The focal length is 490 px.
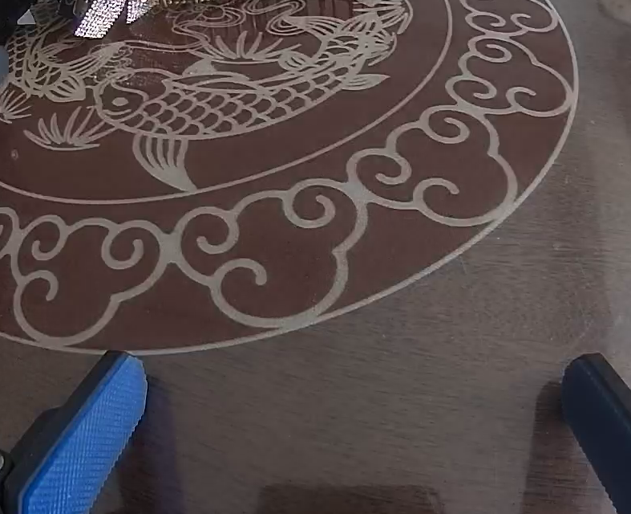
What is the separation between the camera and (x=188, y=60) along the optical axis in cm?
18.4

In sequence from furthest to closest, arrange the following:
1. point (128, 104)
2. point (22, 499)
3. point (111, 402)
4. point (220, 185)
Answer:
point (128, 104) > point (220, 185) > point (111, 402) > point (22, 499)

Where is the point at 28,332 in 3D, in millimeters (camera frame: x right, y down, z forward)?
(-84, 23, 126)

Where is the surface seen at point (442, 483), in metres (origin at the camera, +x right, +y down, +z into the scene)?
(0.028, 0.052, 0.101)

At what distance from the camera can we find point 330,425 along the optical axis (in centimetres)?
11.0

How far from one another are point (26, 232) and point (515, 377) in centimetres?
15.3

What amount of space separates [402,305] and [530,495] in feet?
0.190

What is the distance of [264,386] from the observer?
0.381 ft

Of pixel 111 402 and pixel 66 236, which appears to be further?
pixel 66 236

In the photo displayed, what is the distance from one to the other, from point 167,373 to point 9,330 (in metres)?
0.055

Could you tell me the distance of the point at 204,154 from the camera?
156 mm

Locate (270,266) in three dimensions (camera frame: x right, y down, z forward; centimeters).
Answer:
(-1.2, 0.3, 13.3)

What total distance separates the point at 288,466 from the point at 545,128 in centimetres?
13.5

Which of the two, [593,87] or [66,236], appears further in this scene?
[593,87]

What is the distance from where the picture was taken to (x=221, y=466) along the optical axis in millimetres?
107

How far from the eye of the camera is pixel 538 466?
10.1 centimetres

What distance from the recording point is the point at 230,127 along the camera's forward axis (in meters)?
0.162

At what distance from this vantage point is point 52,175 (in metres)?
0.157

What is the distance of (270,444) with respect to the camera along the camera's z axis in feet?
0.357

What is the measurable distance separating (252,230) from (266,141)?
3.5cm

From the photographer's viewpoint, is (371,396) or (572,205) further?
(572,205)

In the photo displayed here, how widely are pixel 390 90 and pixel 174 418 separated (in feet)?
0.419

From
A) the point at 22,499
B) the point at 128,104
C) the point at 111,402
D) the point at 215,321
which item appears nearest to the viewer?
the point at 22,499
